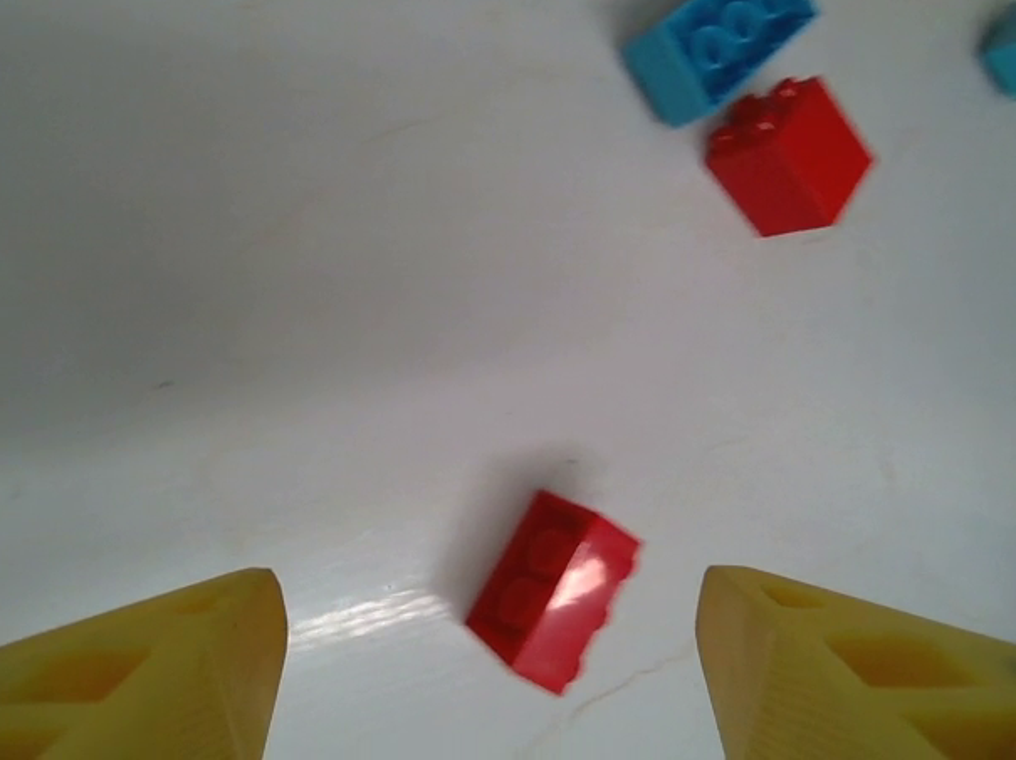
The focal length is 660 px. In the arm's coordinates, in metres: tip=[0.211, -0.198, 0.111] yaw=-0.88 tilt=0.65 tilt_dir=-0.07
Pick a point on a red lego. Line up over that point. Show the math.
Red lego: pixel (543, 601)
Spot straight below the gripper: (326, 487)
Error right in the image: about 0.051 m
Error up in the image: about -0.031 m
Image right, in the arm's axes = (cos(yaw), sin(yaw)) = (cos(-0.88), sin(-0.88)) = (0.637, -0.771)
Image up, in the arm's axes = (-sin(yaw), cos(yaw)) = (0.771, 0.637)
Move = error right * image right + error up * image up = 0.051 * (0.637, -0.771) + (-0.031) * (0.771, 0.637) = (0.009, -0.059) m
Goal = tip + move = (0.211, -0.198) + (0.009, -0.059) = (0.220, -0.257) m
Distance to move = sqrt(0.009^2 + (-0.059)^2) = 0.060 m
Already lined up (within 0.02 m)? 0.060 >= 0.02, so no
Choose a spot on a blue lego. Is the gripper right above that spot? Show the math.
Blue lego: pixel (701, 54)
Spot straight below the gripper: (326, 487)
Error right in the image: about 0.113 m
Error up in the image: about 0.130 m
Image right, in the arm's axes = (cos(yaw), sin(yaw)) = (cos(-0.88), sin(-0.88)) = (0.637, -0.771)
Image up, in the arm's axes = (-sin(yaw), cos(yaw)) = (0.771, 0.637)
Move = error right * image right + error up * image up = 0.113 * (0.637, -0.771) + 0.130 * (0.771, 0.637) = (0.172, -0.004) m
Goal = tip + move = (0.211, -0.198) + (0.172, -0.004) = (0.383, -0.202) m
Distance to move = sqrt(0.172^2 + (-0.004)^2) = 0.172 m
Lined up (within 0.02 m)? 0.172 >= 0.02, so no
